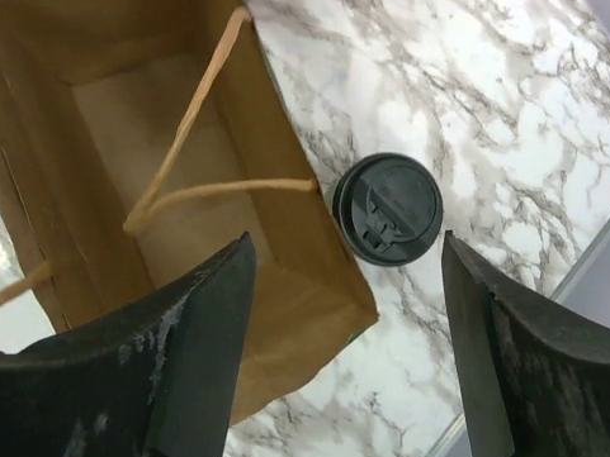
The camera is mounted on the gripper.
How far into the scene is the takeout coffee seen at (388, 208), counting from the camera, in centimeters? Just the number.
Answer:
38.3
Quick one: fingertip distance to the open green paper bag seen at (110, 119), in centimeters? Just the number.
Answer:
35.4
